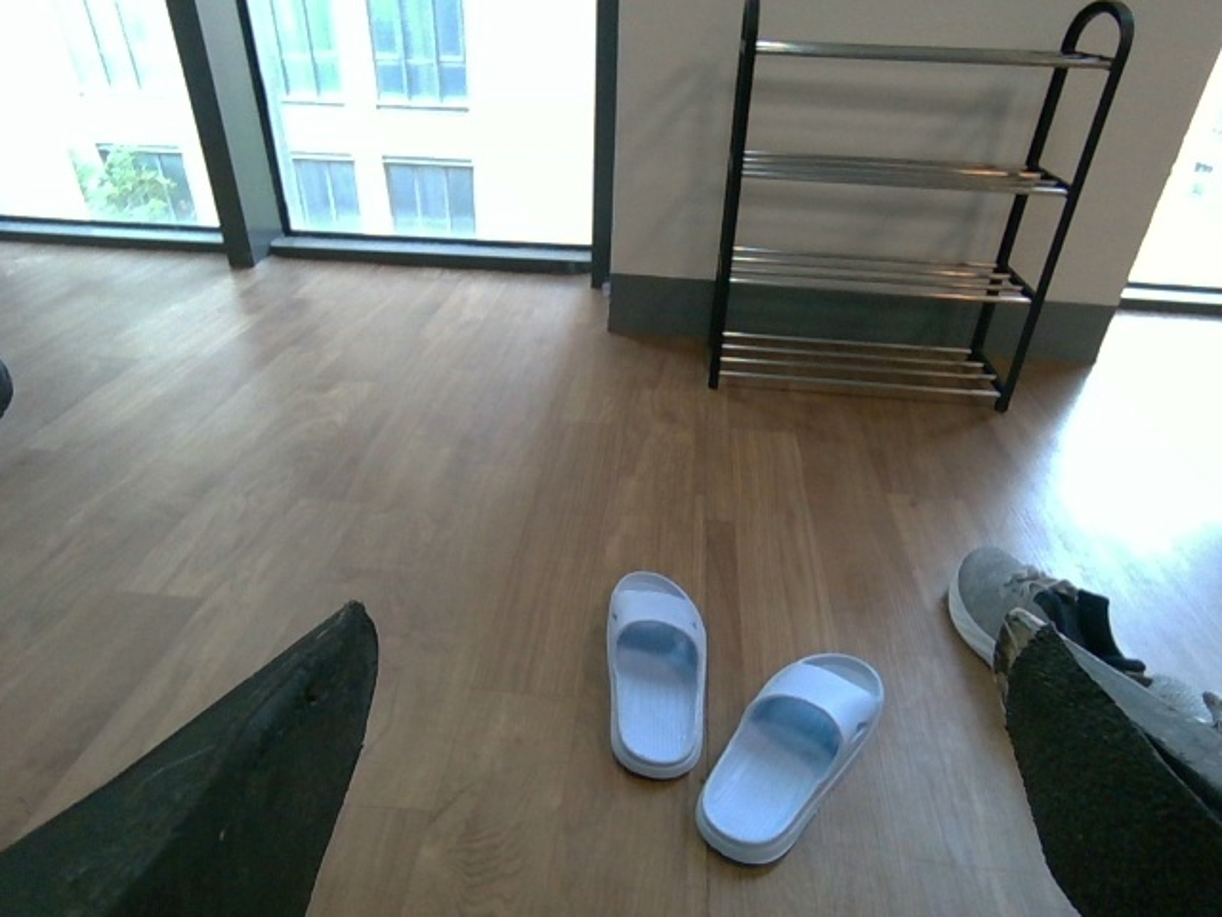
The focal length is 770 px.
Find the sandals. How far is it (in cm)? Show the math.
Location: (653, 669)
Endpoints: (610, 675), (705, 675)
Size in the image = 705 − 610 = 95 px
Physical size ≈ 8.7 cm
Distance from the camera = focal length × physical size / size in the image = 770 × 8.7 / 95 = 70.5 cm
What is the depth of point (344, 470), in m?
1.057
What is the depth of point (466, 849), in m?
0.600
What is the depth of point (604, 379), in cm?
128.1
